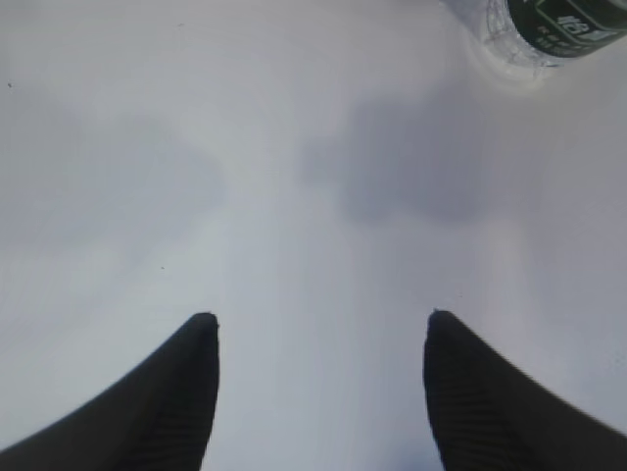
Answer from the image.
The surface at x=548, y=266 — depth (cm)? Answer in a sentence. The surface at x=548, y=266 has a depth from the camera of 26.5 cm.
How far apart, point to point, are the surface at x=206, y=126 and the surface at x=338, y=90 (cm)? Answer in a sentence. From the surface at x=206, y=126 to the surface at x=338, y=90 it is 7.2 cm.
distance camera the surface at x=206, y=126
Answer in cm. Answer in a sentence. The estimated depth of the surface at x=206, y=126 from the camera is 25.0 cm.
